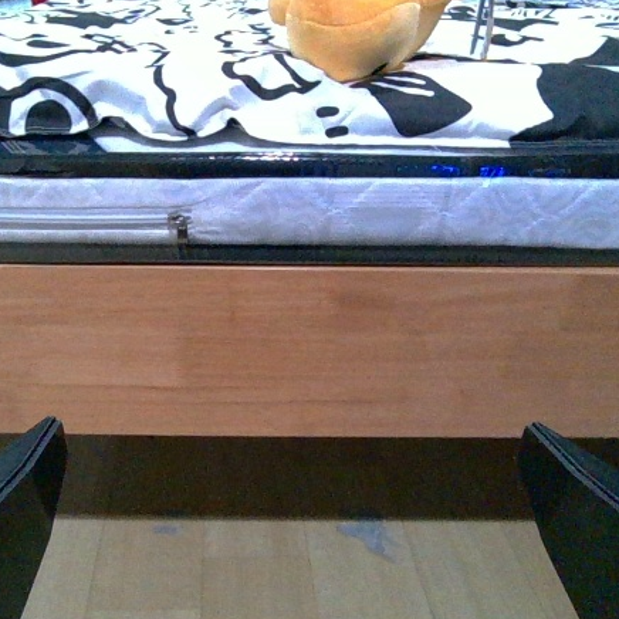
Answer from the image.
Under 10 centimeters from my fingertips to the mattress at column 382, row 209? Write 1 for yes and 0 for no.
0
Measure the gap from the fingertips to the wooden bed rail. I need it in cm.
about 32.2 centimeters
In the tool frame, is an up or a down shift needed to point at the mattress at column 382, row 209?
down
